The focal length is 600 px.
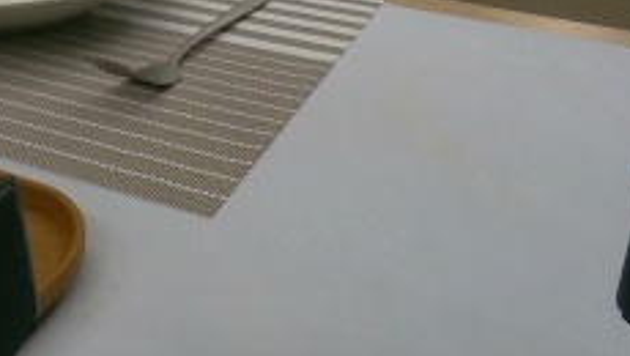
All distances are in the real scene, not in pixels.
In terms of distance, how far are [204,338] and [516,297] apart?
10.2 centimetres

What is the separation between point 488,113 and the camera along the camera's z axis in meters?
0.304

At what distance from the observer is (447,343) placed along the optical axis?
7.00 inches

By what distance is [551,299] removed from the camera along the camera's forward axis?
0.197 m

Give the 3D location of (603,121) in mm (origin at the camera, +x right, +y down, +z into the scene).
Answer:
(144, -28, 305)

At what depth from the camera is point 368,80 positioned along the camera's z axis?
1.061 feet

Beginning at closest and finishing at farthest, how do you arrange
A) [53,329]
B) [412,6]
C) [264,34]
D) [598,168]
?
[53,329]
[598,168]
[264,34]
[412,6]

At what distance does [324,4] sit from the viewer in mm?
420

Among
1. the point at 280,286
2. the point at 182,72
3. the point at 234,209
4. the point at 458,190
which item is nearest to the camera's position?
the point at 280,286

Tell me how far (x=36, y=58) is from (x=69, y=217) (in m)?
0.161

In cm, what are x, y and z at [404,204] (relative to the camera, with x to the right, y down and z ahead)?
(3.4, 1.0, 23.5)

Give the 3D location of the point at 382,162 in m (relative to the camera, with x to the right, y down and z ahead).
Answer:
(0.028, -0.006, 0.258)

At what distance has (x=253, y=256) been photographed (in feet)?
0.666

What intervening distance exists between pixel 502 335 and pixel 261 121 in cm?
14.7

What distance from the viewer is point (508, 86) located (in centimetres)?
33.2

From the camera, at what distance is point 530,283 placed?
203 millimetres

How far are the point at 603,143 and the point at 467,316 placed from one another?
0.144m

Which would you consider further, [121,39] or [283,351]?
[121,39]

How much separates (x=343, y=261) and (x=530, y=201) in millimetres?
88

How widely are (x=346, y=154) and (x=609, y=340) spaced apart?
124 mm

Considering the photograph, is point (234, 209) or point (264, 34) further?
point (264, 34)

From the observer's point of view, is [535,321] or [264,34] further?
[264,34]

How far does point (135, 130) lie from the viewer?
264 millimetres
